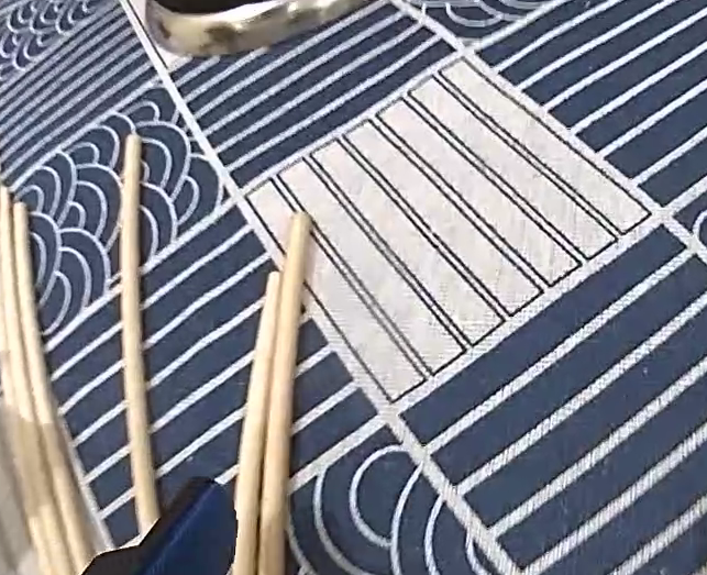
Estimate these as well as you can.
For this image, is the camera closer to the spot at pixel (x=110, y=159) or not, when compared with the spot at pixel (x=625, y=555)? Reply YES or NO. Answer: NO
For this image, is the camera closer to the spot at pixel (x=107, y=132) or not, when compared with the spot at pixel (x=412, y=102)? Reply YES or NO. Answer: NO
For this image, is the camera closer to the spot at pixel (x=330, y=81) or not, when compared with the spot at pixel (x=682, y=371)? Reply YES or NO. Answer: NO
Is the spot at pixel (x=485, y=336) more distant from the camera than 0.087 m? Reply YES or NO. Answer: YES
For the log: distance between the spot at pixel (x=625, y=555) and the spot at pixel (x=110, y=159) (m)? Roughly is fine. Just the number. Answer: 0.18
